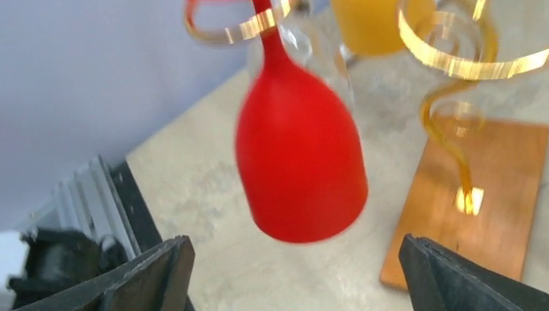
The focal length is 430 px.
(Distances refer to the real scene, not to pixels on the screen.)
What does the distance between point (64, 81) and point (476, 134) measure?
56.2 cm

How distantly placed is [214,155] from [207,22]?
0.720 ft

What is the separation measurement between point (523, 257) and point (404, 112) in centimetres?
23.3

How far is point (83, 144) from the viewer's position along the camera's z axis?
2.299 ft

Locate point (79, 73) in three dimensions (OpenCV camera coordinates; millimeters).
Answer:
(-284, -119, 639)

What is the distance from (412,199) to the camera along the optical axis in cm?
43.6

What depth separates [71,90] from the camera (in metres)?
0.646

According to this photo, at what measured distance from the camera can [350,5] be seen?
12.85 inches

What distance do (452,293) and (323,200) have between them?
0.475 ft

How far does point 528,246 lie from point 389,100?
252mm

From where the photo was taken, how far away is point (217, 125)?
2.176 ft

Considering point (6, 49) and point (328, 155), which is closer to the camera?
point (328, 155)

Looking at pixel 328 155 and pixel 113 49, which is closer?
pixel 328 155

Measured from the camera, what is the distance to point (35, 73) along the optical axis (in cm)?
61.2

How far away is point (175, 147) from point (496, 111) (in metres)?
0.459

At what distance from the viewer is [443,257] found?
10.8 centimetres

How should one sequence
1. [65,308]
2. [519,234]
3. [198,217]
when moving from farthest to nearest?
[198,217] > [519,234] > [65,308]

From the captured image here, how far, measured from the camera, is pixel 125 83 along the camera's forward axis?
0.679 metres

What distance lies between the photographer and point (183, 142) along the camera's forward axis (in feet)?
2.215

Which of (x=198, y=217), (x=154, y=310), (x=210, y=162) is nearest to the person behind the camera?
(x=154, y=310)

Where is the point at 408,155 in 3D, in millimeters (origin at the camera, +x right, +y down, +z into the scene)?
(160, 1, 494)

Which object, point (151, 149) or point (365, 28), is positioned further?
point (151, 149)

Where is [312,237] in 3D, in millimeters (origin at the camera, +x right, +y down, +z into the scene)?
(23, 50, 259)
